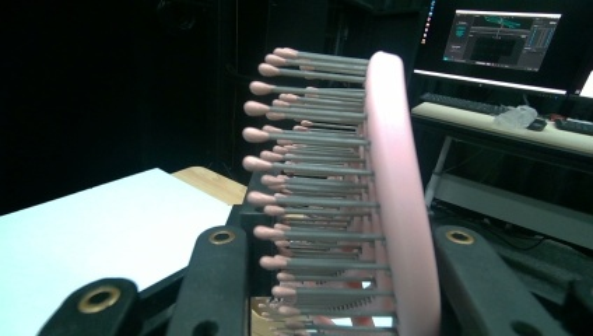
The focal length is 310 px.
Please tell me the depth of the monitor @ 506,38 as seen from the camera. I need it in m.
1.23
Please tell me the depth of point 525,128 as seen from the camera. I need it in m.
1.01
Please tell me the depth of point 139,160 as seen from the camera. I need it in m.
1.31
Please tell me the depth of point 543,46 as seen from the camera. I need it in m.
1.18
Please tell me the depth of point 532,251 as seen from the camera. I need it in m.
1.64
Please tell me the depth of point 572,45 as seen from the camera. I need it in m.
1.13
